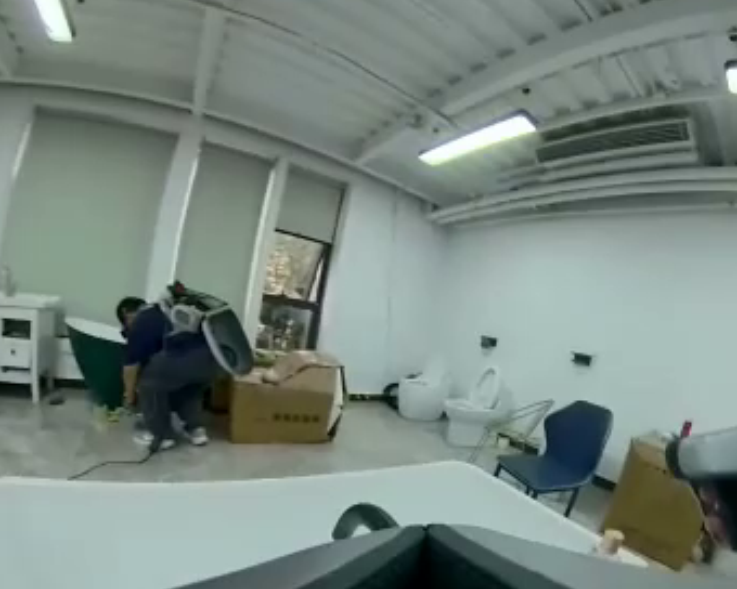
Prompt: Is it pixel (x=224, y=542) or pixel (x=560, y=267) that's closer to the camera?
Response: Pixel (x=224, y=542)

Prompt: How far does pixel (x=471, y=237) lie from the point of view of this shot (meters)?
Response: 4.18 meters

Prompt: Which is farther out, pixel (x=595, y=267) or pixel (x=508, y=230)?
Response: Pixel (x=508, y=230)

